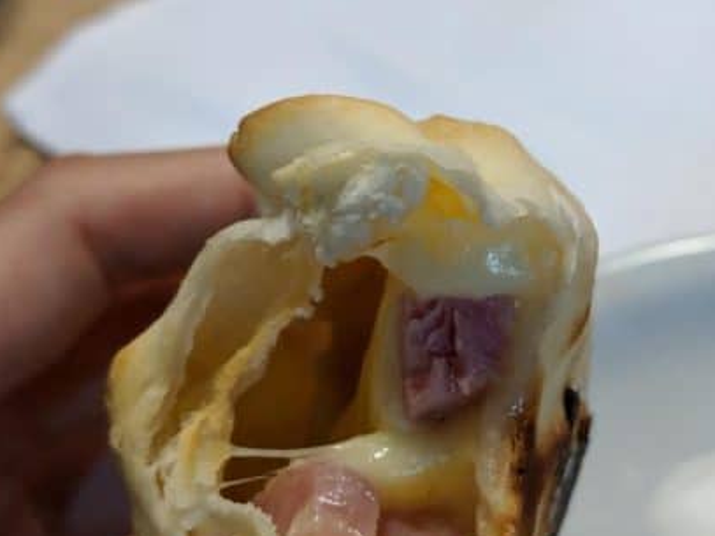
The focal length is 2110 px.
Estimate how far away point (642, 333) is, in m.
0.368
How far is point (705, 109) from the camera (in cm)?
43.8
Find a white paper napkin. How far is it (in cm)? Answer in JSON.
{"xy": [531, 30], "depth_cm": 46.3}
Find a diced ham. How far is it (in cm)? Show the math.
Location: (452, 350)
Opposite edges: (408, 417), (489, 296)
Span in the image = sqrt((489 - 408)^2 + (417 - 296)^2) = 146 px
True span: about 1.9 cm
Distance from the camera = focal length * true span / span in the image = 2110 * 1.9 / 146 = 27.5 cm
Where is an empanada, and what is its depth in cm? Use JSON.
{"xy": [368, 408], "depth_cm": 27.7}
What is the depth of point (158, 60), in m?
0.459
